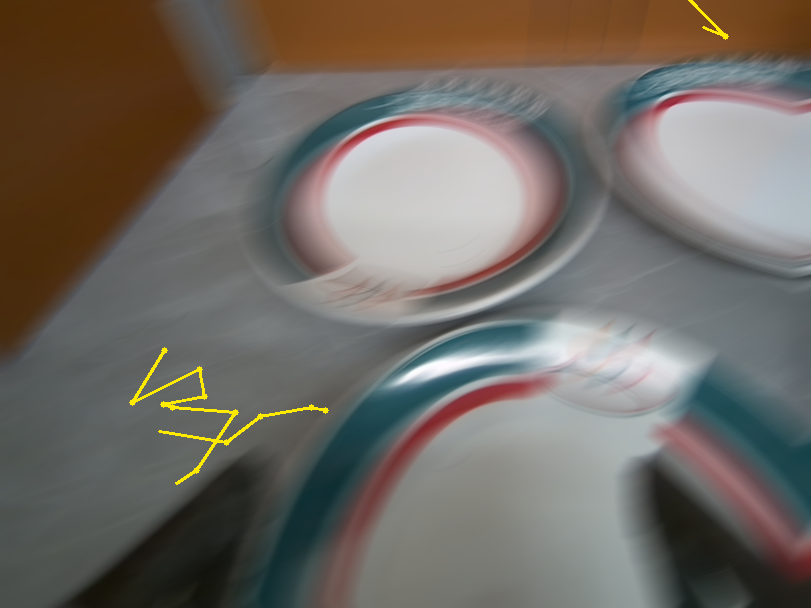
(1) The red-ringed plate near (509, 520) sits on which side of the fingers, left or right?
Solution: Right.
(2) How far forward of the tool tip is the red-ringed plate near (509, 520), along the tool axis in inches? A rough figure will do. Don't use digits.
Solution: One inch.
